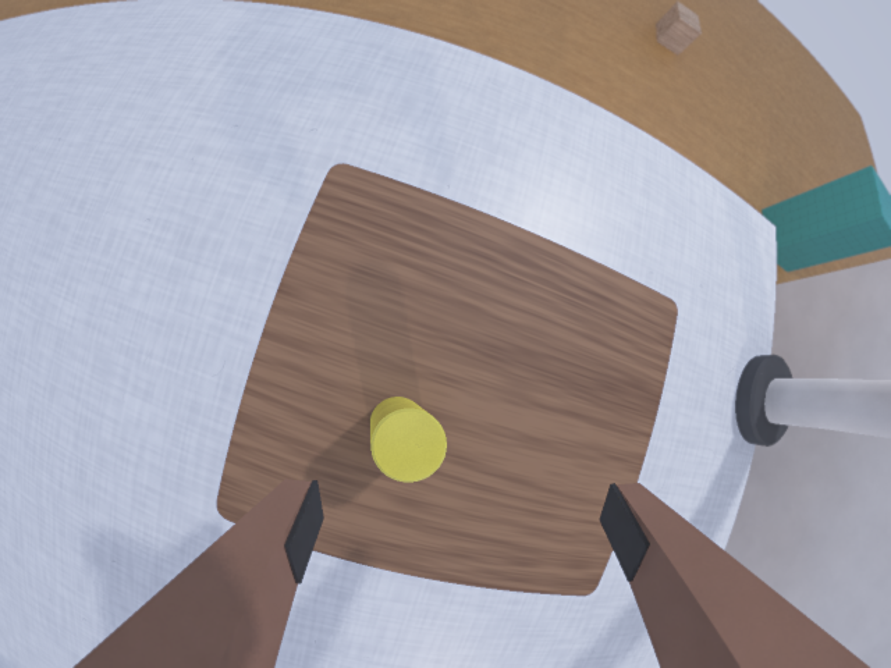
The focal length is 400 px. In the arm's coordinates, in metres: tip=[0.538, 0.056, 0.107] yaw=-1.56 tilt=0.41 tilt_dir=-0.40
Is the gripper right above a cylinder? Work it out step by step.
Cylinder: pixel (405, 440)
Going straight down, the gripper lands at: (432, 460)
Error right in the image ~ -0.013 m
Error up in the image ~ 0.010 m
Image right, in the arm's axes = (cos(yaw), sin(yaw)) = (cos(-1.56), sin(-1.56)) = (0.011, -1.000)
Image up, in the arm's axes = (-sin(yaw), cos(yaw)) = (1.000, 0.011)
Move = error right * image right + error up * image up = -0.013 * (0.011, -1.000) + 0.010 * (1.000, 0.011) = (0.010, 0.013) m
New position = tip + move = (0.538, 0.056) + (0.010, 0.013) = (0.548, 0.069) m
Distance to move = sqrt(0.010**2 + 0.013**2) = 0.016 m
Lined up (within 0.02 m)? 0.016 < 0.02, so yes
